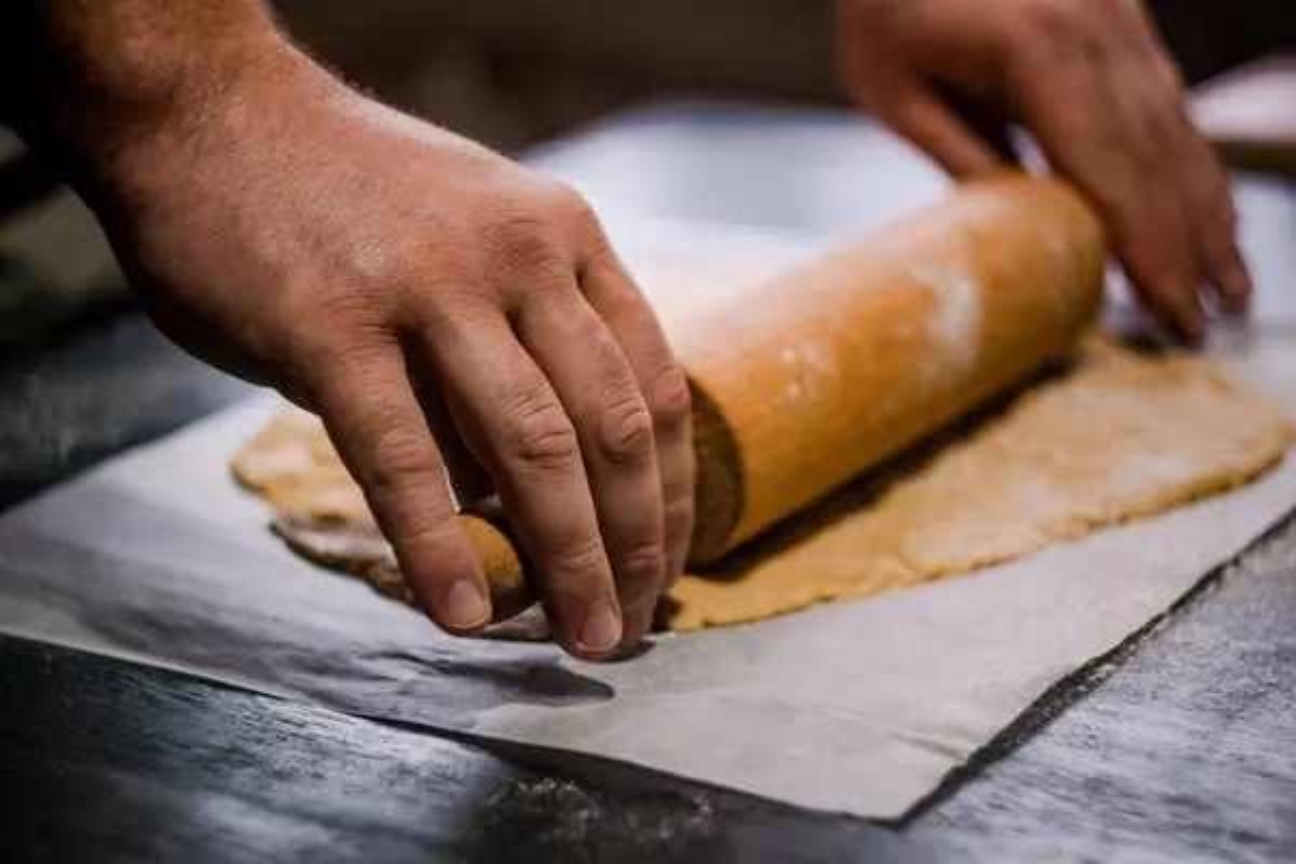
Am I right that the rolling pin seen at (867, 355) is wider than 20 cm?
A: No B: Yes
A
How far back from the lens is the rolling pin seen at (867, 355)?
A: 173 cm B: 122 cm C: 87 cm D: 61 cm
C
Along the viewing direction, how far away is the rolled out dough seen at (908, 513)?
A: 41 cm B: 60 cm C: 127 cm D: 87 cm
D
